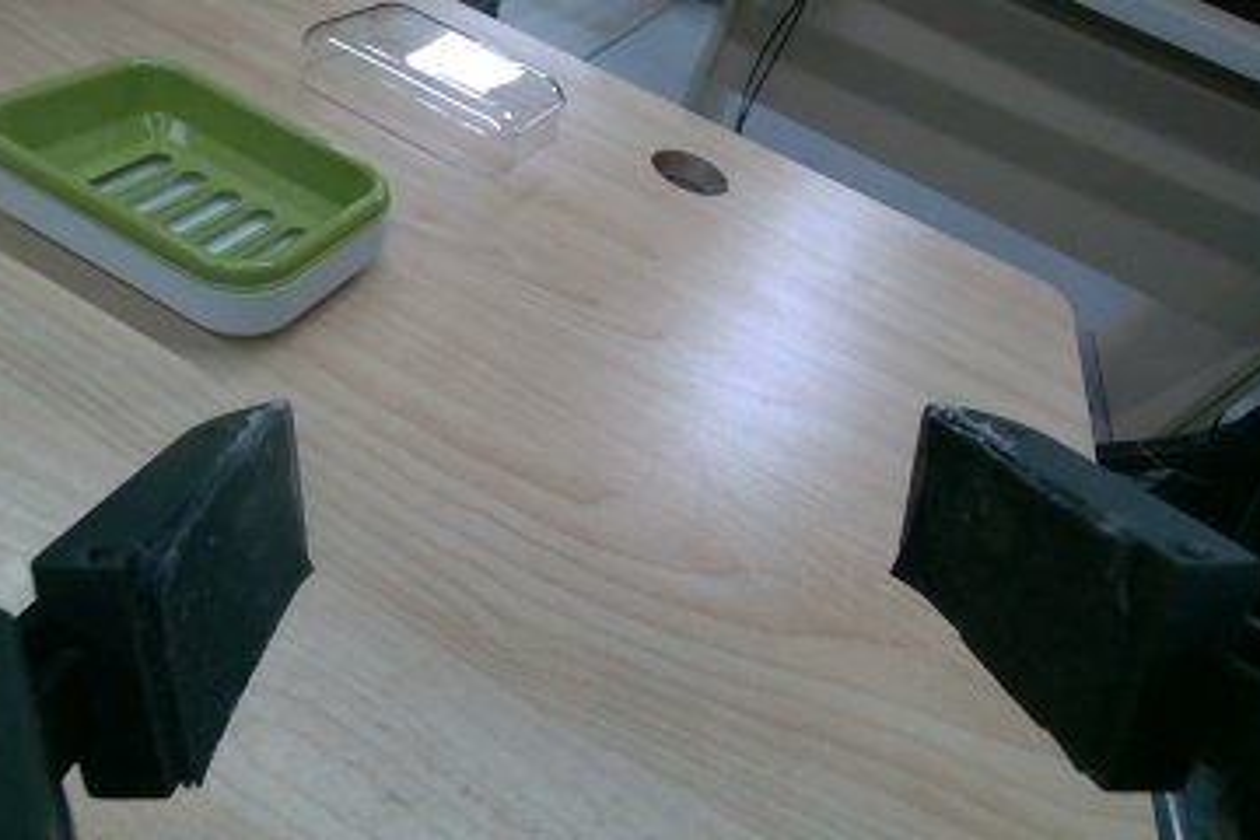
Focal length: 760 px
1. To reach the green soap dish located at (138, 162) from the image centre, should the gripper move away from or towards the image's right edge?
away from
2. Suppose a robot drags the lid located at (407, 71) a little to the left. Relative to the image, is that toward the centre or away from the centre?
away from the centre
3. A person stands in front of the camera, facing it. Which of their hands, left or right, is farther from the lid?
left
